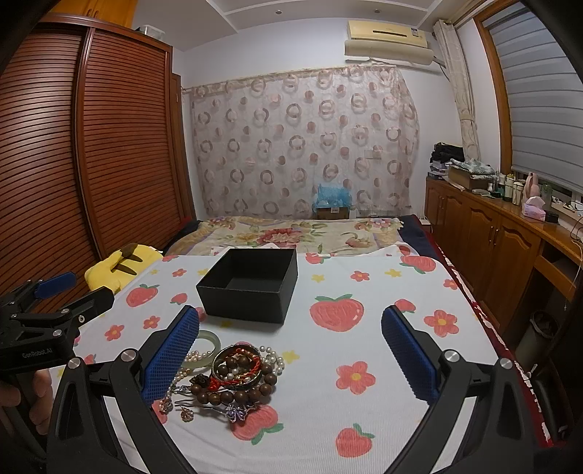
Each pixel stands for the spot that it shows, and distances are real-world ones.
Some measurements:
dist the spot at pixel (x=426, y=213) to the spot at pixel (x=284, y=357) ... 2314 millimetres
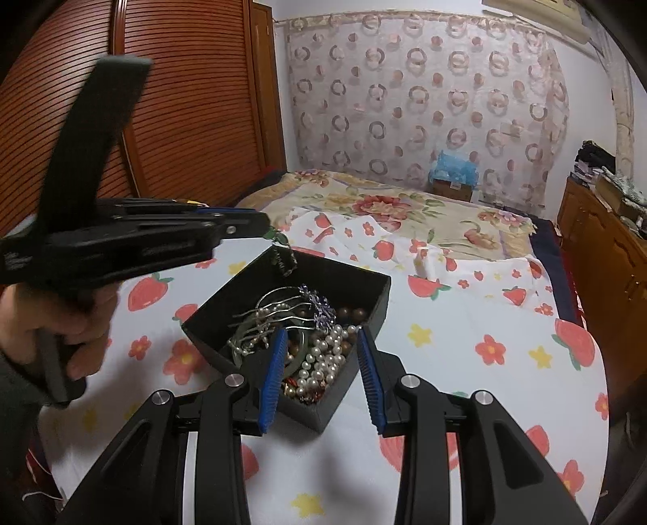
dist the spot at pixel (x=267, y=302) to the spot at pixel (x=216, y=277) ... 101 millimetres
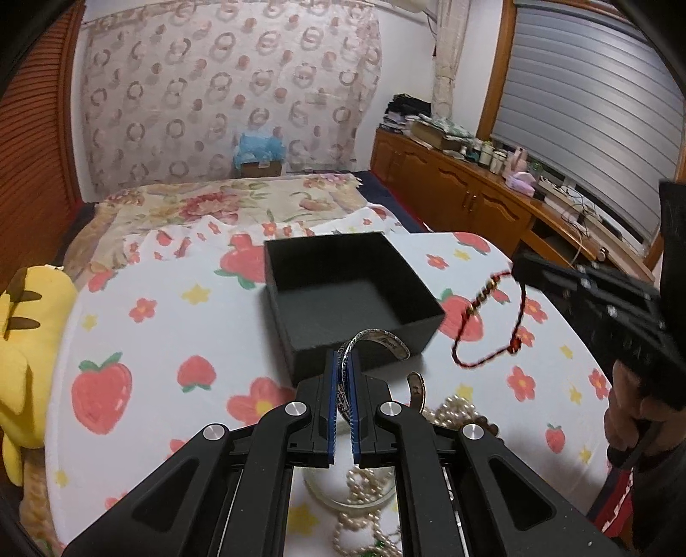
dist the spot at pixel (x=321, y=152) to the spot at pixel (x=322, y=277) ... 1978 millimetres
